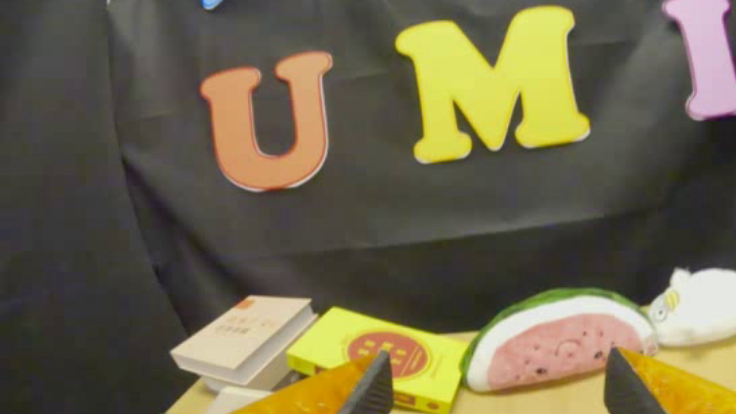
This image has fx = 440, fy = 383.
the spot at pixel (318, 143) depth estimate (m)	0.875
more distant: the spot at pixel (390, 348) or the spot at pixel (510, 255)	spot at pixel (510, 255)
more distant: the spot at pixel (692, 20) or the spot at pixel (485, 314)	spot at pixel (485, 314)
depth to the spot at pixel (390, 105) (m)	0.815
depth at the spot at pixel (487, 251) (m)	0.818
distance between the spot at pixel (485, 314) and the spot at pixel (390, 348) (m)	0.287
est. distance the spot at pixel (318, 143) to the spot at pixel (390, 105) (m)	0.172
